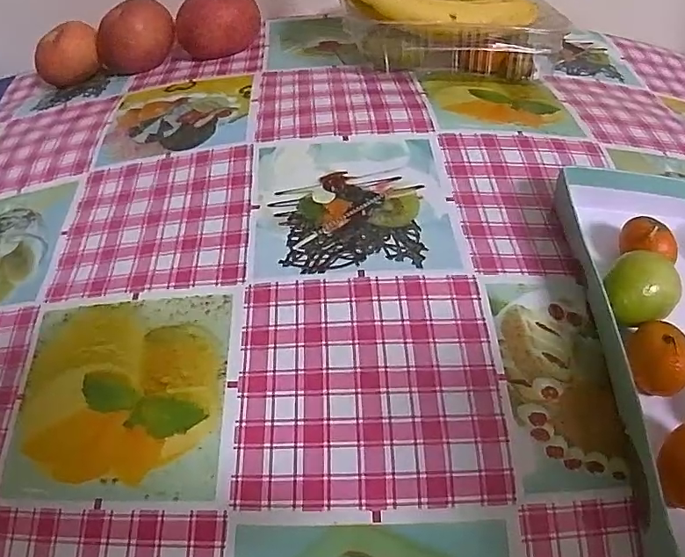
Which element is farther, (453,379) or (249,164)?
(249,164)

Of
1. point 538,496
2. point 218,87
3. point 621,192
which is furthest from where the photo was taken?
point 218,87

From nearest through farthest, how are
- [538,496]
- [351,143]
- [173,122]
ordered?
[538,496], [351,143], [173,122]

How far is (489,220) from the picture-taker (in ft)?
1.056

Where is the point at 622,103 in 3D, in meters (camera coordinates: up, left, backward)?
(0.170, -0.252, -0.424)

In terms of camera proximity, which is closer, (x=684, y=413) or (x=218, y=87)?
(x=684, y=413)

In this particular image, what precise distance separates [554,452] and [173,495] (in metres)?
0.173

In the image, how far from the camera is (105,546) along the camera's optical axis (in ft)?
0.639

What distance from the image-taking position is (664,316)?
0.814 feet

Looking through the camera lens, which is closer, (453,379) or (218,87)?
(453,379)

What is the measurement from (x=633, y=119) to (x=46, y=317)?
0.464m

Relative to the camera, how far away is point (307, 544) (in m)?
0.197

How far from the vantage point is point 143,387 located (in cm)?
25.0

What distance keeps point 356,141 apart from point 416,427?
0.211 meters

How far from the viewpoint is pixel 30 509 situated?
0.672 feet

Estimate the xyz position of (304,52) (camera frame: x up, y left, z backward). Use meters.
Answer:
(0.218, 0.028, -0.484)

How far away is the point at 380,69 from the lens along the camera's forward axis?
0.442 m

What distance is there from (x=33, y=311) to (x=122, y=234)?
0.247ft

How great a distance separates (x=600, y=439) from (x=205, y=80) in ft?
1.350

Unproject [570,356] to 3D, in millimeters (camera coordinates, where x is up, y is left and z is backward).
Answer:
(-33, -118, -258)

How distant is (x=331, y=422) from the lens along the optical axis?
23.5 centimetres

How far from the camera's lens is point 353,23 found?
408mm

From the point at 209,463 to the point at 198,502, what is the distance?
0.063ft
